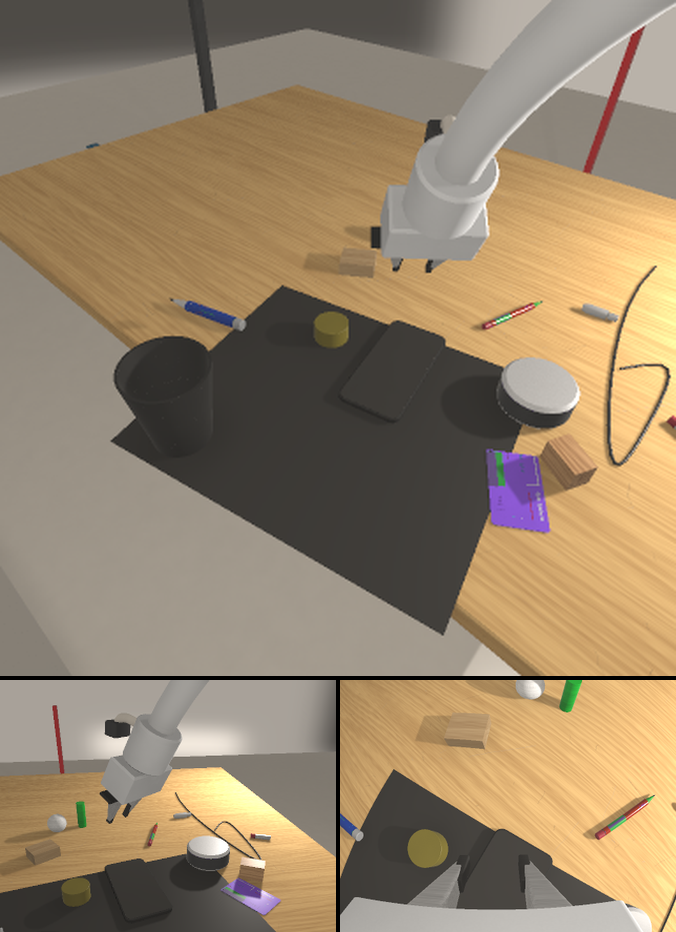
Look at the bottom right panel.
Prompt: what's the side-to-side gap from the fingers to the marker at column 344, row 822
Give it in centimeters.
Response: 23.5cm to the left

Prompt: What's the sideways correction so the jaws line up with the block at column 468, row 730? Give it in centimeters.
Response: 4.0cm to the left

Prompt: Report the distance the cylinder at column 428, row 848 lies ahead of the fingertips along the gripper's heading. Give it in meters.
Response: 0.087m

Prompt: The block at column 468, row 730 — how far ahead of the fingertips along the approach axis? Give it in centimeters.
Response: 15.9cm

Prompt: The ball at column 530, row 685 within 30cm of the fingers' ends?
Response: yes

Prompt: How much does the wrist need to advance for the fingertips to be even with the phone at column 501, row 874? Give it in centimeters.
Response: 8.4cm

